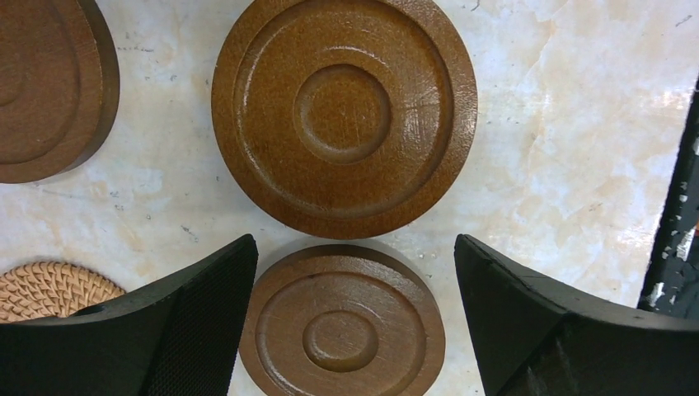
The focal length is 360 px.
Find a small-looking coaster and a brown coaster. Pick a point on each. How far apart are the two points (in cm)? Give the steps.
Small-looking coaster: pixel (47, 288), depth ≈ 18.8 cm
Brown coaster: pixel (345, 101), depth ≈ 14.9 cm
Gap across the image ≈ 18.4 cm
Depth gap = 18.8 − 14.9 = 3.9 cm
Straight-line distance = √(gap across the image² + depth gap²) = √(18.4² + 3.9²) = 18.8 cm
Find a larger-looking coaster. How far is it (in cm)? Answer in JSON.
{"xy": [59, 68], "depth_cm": 14.8}
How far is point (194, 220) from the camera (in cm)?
17.8
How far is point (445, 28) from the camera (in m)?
0.136
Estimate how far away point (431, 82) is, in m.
0.143
